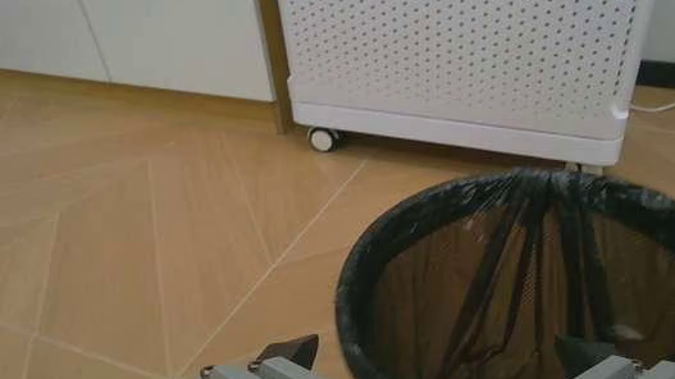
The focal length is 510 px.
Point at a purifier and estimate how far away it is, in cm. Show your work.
Position in the image: (460, 30)
Edges: (286, 40), (644, 40)
Apparent size = 644 - 286 = 358 px
True size: about 54.5 cm
Depth = focal length * true size / apparent size = 510 * 54.5 / 358 = 77.6 cm
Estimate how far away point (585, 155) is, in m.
0.769
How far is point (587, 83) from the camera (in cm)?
70.7
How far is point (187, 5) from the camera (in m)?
0.888
